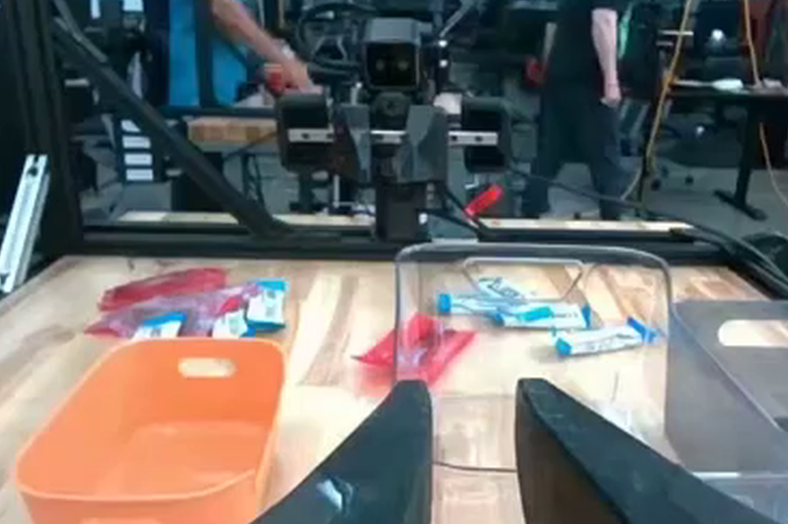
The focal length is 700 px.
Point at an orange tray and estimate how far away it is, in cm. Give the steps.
Location: (142, 467)
Edge pixels: (26, 447), (271, 447)
Span in pixels = 271 - 26 = 245 px
Actual span ~ 13.3 cm
Distance = focal length * actual span / span in pixels = 700 * 13.3 / 245 = 38.0 cm
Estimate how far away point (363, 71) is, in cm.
55.3
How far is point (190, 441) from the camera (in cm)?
41.2
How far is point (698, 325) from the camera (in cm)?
44.3
